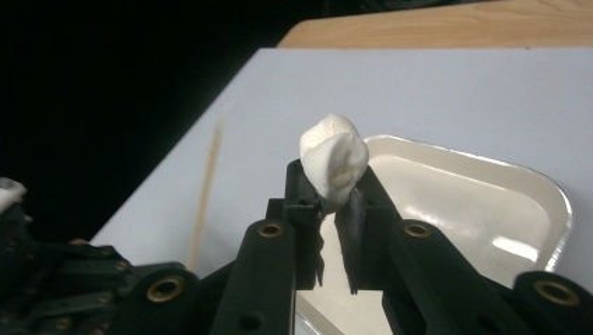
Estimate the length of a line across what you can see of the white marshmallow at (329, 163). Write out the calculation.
True span ≈ 2.1 cm
Opposite edges: (306, 177), (365, 145)
Apparent span = sqrt((365 - 306)^2 + (177 - 145)^2) = 67 px
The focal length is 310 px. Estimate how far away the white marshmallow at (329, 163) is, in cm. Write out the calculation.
Distance from the camera = focal length * true span / apparent span = 310 * 2.1 / 67 = 9.7 cm
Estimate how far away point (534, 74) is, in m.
0.231
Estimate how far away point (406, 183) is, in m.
0.235
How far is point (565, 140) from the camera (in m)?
0.194
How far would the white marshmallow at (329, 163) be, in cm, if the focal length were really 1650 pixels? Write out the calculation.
Distance from the camera = focal length * true span / apparent span = 1650 * 2.1 / 67 = 51.7 cm
